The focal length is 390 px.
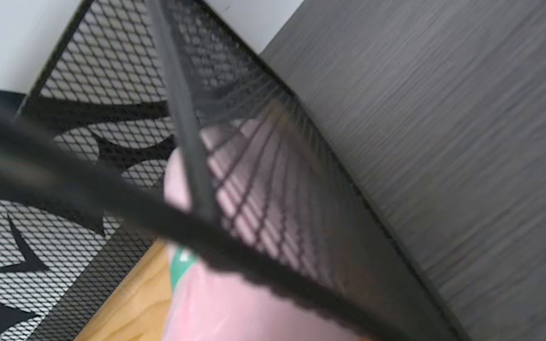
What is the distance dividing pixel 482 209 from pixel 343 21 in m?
0.140

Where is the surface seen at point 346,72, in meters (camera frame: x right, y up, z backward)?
(0.037, 0.043, -0.202)

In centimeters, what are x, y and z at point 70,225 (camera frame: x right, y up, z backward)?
(-17.4, -4.8, -35.3)

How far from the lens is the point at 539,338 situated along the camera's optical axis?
8.8 cm

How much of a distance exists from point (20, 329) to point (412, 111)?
1.425ft

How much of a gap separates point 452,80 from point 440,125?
0.019m

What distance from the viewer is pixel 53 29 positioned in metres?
0.283

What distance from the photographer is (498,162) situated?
0.394 ft

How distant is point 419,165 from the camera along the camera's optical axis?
0.467 ft

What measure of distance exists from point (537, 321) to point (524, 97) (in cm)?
6.8

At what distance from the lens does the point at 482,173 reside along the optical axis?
122 mm

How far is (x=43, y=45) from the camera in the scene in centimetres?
28.6

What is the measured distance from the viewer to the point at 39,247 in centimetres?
36.0

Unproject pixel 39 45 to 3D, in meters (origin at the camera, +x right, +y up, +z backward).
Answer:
(-0.149, 0.072, -0.285)

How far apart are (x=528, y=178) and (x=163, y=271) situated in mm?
164

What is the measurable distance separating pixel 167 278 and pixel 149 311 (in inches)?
0.74

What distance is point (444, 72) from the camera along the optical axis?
0.510 ft

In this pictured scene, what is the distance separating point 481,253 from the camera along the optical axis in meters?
0.110
